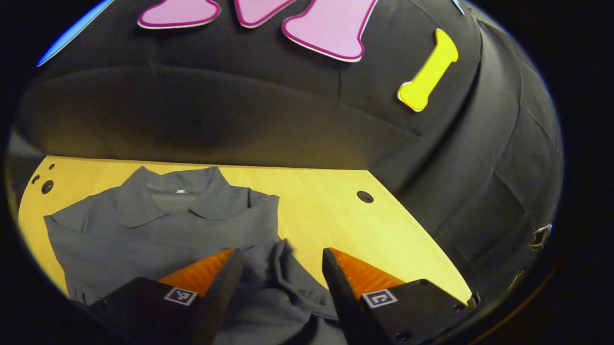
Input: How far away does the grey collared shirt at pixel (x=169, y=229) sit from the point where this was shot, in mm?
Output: 210
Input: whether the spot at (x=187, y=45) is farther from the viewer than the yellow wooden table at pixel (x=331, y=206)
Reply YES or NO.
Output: NO
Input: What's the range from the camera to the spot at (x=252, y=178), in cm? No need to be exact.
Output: 38
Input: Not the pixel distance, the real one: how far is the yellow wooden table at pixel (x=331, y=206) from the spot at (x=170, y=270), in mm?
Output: 331
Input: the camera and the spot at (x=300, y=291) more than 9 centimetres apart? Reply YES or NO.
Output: YES
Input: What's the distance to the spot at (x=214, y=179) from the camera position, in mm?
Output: 316
